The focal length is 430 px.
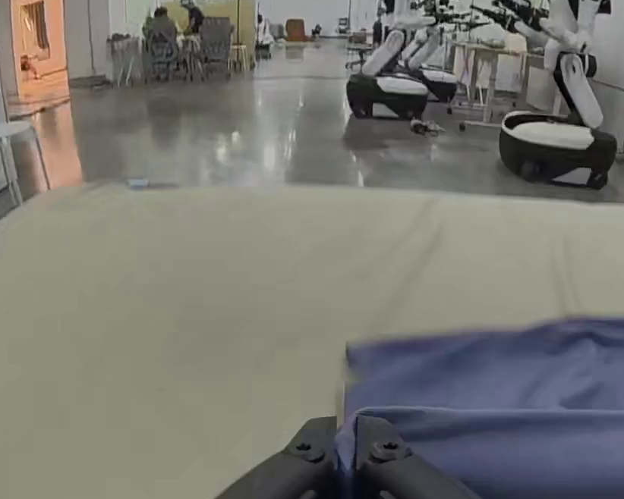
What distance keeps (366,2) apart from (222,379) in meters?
7.549

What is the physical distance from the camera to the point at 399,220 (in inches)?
28.77

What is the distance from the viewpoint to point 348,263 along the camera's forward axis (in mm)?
597

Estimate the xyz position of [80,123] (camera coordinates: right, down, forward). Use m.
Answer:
(-2.484, -1.304, 4.065)

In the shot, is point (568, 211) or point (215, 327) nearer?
point (215, 327)

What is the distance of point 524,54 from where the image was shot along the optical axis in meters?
3.028

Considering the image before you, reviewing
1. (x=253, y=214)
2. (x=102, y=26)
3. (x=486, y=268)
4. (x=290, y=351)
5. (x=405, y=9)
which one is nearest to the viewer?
(x=290, y=351)

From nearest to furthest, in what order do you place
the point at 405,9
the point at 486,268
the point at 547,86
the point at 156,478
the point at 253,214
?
the point at 156,478
the point at 486,268
the point at 253,214
the point at 405,9
the point at 547,86

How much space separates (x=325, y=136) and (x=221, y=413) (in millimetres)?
3092

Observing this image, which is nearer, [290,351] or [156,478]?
[156,478]

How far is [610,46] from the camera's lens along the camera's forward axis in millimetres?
2912

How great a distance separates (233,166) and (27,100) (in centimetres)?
530.0

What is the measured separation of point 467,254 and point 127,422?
1.664 ft

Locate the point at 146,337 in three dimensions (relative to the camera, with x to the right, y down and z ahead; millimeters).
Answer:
(-185, 97, 453)

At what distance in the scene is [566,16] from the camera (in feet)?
6.326

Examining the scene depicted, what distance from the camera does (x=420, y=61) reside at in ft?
15.419

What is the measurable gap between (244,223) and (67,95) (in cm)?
665.1

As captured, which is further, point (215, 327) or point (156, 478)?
point (215, 327)

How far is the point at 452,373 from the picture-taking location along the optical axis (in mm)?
378

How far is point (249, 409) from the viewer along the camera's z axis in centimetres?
36.7

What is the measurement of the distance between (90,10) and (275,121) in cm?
462.9

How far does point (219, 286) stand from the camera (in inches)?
21.49

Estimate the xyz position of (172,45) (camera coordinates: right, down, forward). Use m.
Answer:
(-2.213, -3.141, 6.019)
